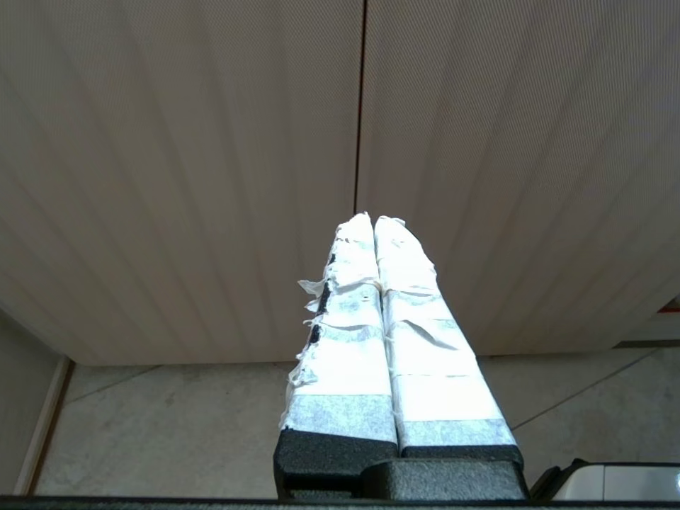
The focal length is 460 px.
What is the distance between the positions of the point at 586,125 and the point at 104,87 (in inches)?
13.58

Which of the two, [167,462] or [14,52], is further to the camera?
[167,462]

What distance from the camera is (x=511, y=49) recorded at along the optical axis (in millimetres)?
294

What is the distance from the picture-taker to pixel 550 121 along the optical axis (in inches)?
13.52

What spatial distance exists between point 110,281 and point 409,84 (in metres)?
0.385

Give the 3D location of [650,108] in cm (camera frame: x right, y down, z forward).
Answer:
(22.7, -10.7, 33.8)

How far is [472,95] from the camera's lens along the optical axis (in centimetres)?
32.2

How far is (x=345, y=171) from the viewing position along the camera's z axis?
376mm

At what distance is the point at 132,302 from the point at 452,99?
0.427 m

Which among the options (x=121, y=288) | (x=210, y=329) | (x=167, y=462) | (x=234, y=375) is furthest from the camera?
(x=234, y=375)

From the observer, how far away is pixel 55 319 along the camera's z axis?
578 millimetres

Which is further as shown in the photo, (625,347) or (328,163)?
(625,347)

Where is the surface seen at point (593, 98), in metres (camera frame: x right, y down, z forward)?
(0.180, -0.111, 0.328)

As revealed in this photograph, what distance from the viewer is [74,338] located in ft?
2.055

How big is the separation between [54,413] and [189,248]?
0.460 metres

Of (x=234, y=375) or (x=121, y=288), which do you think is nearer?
(x=121, y=288)

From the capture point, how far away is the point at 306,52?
28.9 centimetres

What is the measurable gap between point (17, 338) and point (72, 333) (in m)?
0.096

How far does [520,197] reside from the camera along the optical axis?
0.414 meters

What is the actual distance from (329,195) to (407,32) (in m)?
0.154

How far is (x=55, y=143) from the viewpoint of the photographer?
0.343m

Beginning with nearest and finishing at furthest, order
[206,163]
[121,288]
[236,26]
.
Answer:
[236,26], [206,163], [121,288]

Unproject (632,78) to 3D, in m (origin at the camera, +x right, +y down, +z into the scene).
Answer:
(0.200, -0.120, 0.315)
